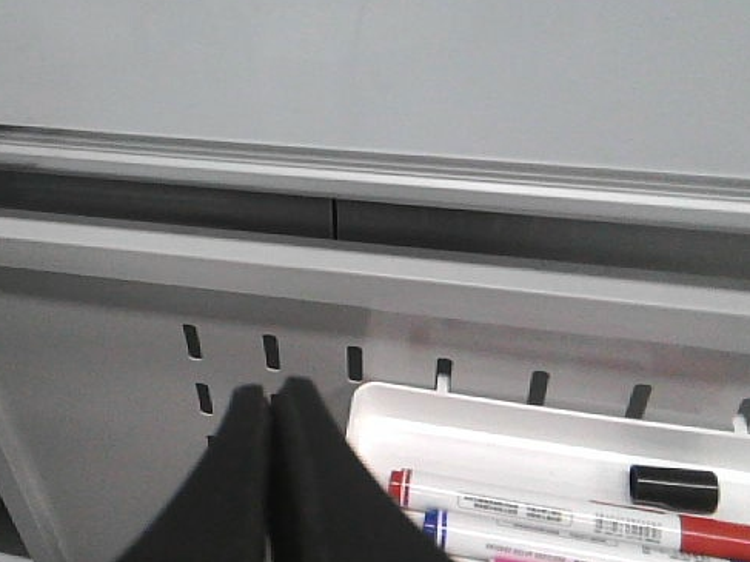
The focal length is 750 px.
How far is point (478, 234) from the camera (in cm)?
28.9
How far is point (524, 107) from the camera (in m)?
0.248
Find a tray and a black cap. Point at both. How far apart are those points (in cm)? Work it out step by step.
Tray: at (507, 442), depth ≈ 34.7 cm
Black cap: at (673, 487), depth ≈ 31.7 cm
Gap in the image plane ≈ 6.1 cm
Depth gap = 34.7 − 31.7 = 3.0 cm
Straight-line distance = √(gap in the image plane² + depth gap²) = √(6.1² + 3.0²) = 6.8 cm
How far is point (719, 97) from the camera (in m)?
0.232
